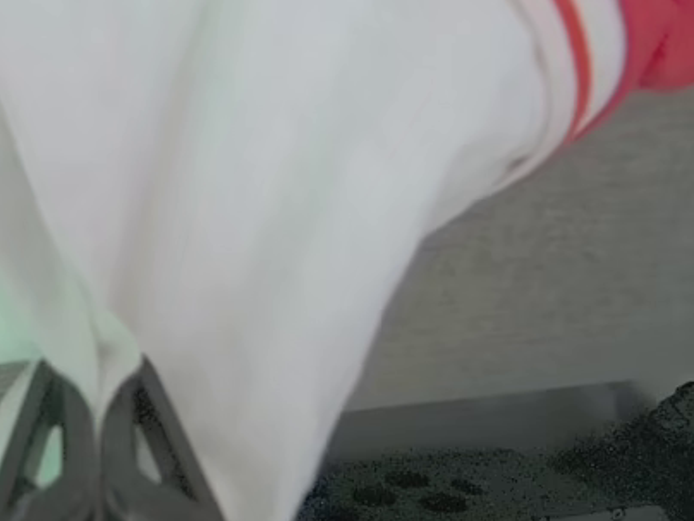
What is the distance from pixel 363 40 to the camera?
0.430 feet

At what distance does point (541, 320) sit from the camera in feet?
0.659

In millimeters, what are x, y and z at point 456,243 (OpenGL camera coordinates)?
(21, 3, -181)

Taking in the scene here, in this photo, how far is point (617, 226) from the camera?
0.195m

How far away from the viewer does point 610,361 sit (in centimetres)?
21.5

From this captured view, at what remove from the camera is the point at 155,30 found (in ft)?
0.387

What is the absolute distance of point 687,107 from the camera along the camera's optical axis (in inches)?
7.43

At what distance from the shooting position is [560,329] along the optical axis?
20.4cm

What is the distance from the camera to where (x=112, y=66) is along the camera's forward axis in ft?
0.381

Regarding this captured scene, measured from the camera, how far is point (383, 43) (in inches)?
5.21
